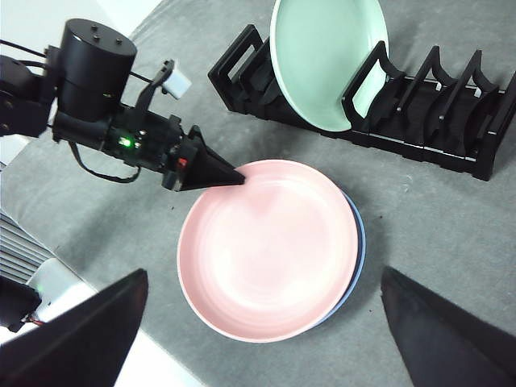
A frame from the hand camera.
Q: Is the pink plate seen at <268, 249> less than 13cm away from the gripper tips or not? (Y/N)
A: N
Q: How far would the fingers have to move in a straight line to touch the black stand seen at <448, 122> in centimetres? Number only.
A: 34.5
Q: Please estimate the fingertips' distance from the green plate seen at <323, 39>. Report lengths in centimetres. Number only.
A: 40.7
